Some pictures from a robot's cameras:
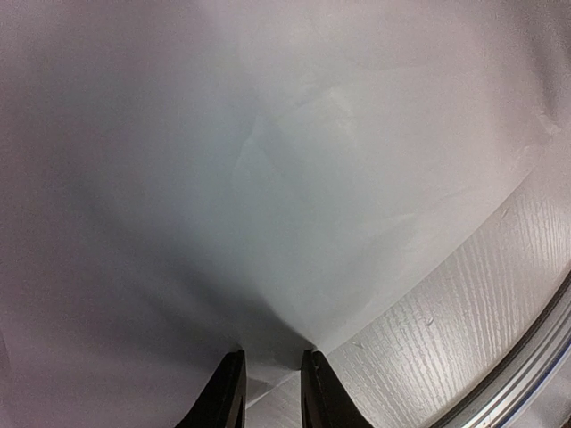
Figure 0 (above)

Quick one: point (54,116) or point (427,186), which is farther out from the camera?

Out of point (427,186) and point (54,116), the one further from the camera is point (427,186).

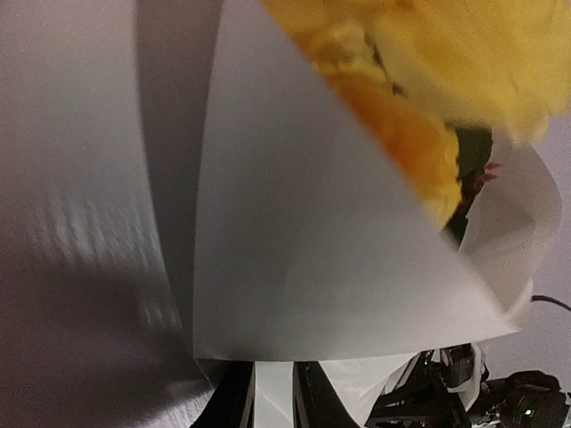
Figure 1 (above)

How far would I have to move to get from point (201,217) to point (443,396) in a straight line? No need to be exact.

Point (201,217) and point (443,396) sit about 31 cm from each other.

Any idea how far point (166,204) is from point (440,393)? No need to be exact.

A string stretched from point (166,204) to point (440,393) would measure 32 cm.

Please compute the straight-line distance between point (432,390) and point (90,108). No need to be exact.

Point (432,390) and point (90,108) sit about 35 cm from each other.

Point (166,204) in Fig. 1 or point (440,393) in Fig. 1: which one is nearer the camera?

Of point (166,204) in Fig. 1 and point (440,393) in Fig. 1, the one in front from the camera's view is point (166,204) in Fig. 1.

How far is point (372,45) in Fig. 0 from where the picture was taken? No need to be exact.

Point (372,45) in Fig. 0 has a depth from the camera of 8 cm.

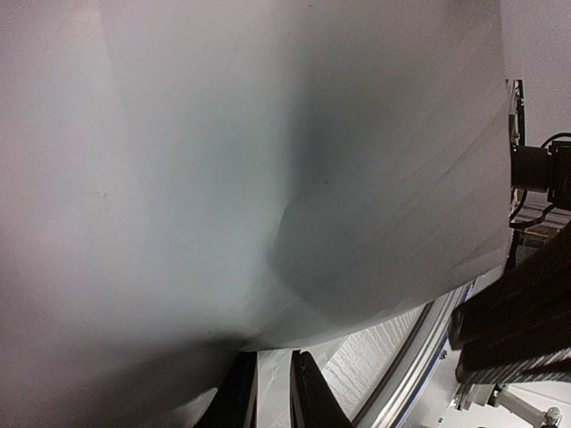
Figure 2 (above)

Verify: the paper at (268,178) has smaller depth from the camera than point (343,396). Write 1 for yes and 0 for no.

1

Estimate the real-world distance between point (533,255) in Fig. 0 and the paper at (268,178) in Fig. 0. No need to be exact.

The distance separating point (533,255) in Fig. 0 and the paper at (268,178) in Fig. 0 is roughly 16 cm.

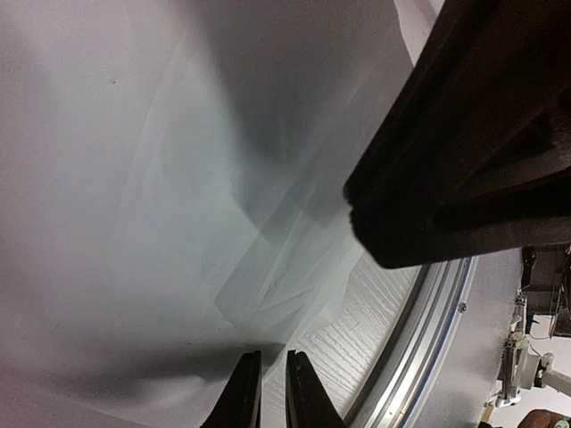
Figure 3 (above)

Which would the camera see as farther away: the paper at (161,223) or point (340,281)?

Comparing point (340,281) and the paper at (161,223), the more distant object is point (340,281).

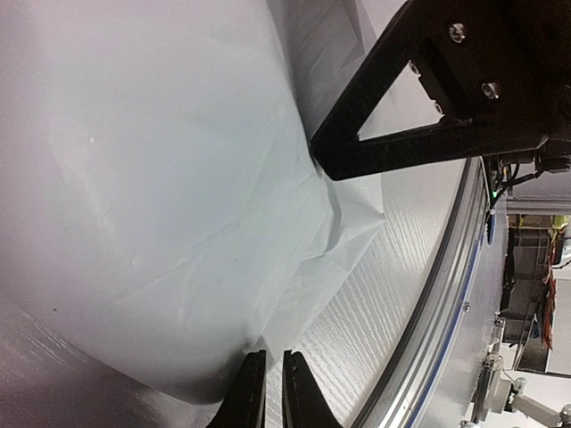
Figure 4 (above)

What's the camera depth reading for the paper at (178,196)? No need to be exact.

Along the camera's viewing axis, the paper at (178,196) is 8 cm out.

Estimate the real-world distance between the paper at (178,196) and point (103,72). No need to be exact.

The direct distance between the paper at (178,196) and point (103,72) works out to 4 cm.

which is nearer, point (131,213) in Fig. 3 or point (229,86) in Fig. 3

Comparing how far point (131,213) in Fig. 3 and point (229,86) in Fig. 3 are from the camera, the nearer is point (131,213) in Fig. 3.

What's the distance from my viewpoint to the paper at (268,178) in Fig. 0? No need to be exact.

Seen from the camera, the paper at (268,178) in Fig. 0 lies at a depth of 9 cm.

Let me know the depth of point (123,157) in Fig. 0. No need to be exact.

Point (123,157) in Fig. 0 is at a depth of 7 cm.

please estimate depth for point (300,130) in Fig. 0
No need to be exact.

Point (300,130) in Fig. 0 sits 8 cm from the camera.

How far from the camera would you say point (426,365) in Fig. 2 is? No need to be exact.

The z-distance from the camera to point (426,365) in Fig. 2 is 23 cm.

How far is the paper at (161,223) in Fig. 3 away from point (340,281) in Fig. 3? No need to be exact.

The 3D distance between the paper at (161,223) in Fig. 3 and point (340,281) in Fig. 3 comes to 10 cm.

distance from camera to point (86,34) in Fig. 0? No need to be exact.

Looking through the camera, point (86,34) in Fig. 0 is about 6 cm away.

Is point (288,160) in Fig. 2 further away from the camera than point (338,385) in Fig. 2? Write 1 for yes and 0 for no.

0

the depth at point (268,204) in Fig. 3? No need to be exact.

Looking through the camera, point (268,204) in Fig. 3 is about 14 cm away.

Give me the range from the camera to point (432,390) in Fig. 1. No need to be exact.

The distance between the lens and point (432,390) in Fig. 1 is 25 cm.

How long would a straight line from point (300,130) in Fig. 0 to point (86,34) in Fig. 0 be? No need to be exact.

A string stretched from point (300,130) in Fig. 0 to point (86,34) in Fig. 0 would measure 7 cm.

